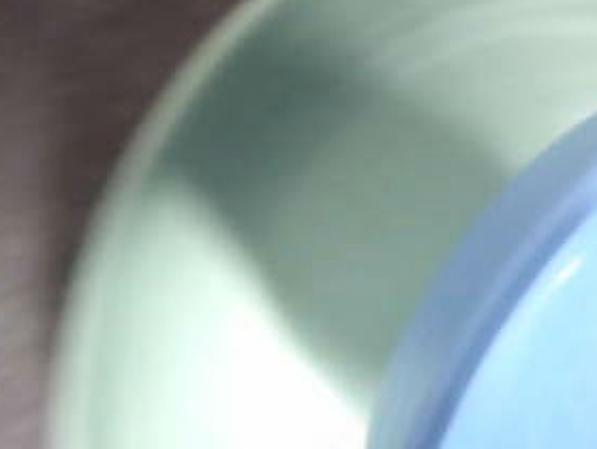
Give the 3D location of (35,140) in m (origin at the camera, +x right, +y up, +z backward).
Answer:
(-0.049, 0.016, -0.185)

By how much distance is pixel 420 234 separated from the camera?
7.71 inches

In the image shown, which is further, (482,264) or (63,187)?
(63,187)

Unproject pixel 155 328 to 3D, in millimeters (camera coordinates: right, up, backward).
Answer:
(-26, -19, -177)

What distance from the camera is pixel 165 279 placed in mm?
176

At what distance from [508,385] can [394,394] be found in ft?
0.18

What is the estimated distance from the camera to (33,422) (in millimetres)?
192

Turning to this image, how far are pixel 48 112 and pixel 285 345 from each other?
0.06 m

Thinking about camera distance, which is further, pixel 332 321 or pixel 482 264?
pixel 332 321

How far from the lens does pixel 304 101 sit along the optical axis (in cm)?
18.2

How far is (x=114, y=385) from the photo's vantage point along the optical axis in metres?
0.17

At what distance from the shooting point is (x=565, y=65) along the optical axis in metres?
0.19

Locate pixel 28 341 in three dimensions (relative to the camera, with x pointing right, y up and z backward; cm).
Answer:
(-5.1, -2.2, -19.0)

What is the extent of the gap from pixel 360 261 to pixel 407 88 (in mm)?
36

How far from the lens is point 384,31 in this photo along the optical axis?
7.26 inches

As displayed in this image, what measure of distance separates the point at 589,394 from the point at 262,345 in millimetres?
64

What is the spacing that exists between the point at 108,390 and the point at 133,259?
24mm

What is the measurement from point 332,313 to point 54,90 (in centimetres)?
6.8

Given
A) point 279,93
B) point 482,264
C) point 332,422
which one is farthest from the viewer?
point 332,422

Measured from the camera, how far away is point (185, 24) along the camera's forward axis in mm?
187

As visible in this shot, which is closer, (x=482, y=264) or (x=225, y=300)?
(x=482, y=264)

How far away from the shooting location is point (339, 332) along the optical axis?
0.20 m

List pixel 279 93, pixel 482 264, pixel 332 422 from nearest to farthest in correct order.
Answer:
pixel 482 264 < pixel 279 93 < pixel 332 422
